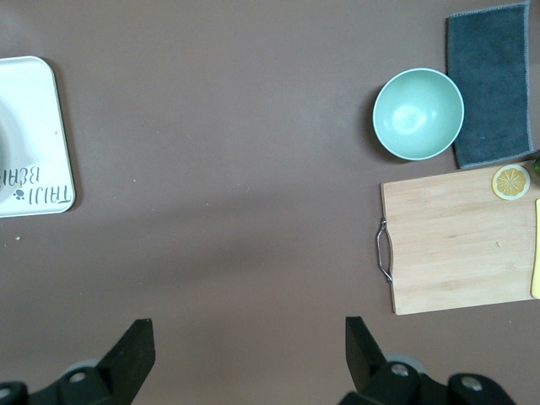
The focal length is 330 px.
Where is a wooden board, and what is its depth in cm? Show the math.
Location: (464, 242)
Endpoints: (458, 171), (474, 305)
Apparent size = √((474 - 458)² + (305 - 171)²) = 135 px
True size ≈ 23.4 cm
Distance from the camera = focal length × true size / apparent size = 330 × 23.4 / 135 = 57.2 cm
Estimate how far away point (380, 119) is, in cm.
51.1
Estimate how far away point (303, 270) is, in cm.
57.7
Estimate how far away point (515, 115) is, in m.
0.52
